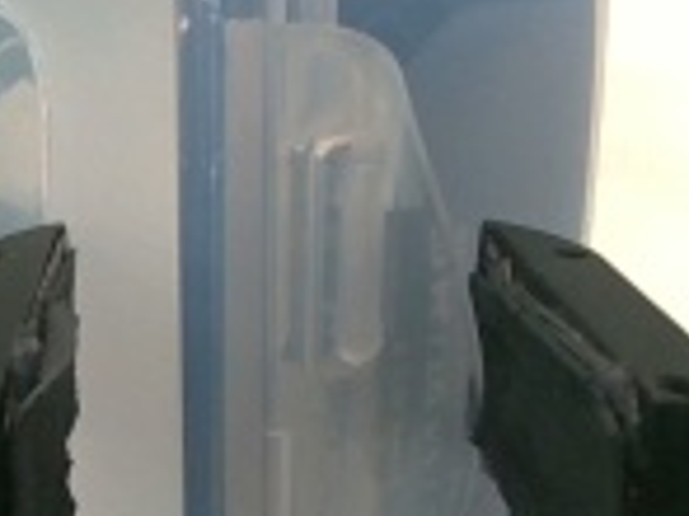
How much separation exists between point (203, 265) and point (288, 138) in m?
0.013

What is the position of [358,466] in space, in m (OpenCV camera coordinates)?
(0.001, 0.021, 0.102)

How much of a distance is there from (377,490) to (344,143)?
3.6cm

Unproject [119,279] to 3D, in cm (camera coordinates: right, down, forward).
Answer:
(-2.3, 0.2, 10.0)

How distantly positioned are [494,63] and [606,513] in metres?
0.061

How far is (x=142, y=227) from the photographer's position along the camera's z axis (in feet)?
0.312

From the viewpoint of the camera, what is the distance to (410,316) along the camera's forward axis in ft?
0.346

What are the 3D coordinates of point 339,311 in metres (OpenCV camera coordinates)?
(-0.001, 0.005, 0.097)

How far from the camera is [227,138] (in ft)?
0.282

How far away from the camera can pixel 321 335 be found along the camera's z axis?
0.315 ft

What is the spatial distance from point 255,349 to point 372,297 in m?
0.014

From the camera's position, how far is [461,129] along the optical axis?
0.390 feet

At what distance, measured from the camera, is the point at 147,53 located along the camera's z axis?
91mm

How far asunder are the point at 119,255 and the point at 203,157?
0.018 m

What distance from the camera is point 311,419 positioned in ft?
0.318

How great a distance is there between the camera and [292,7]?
86mm

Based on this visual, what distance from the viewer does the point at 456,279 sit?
0.115 meters
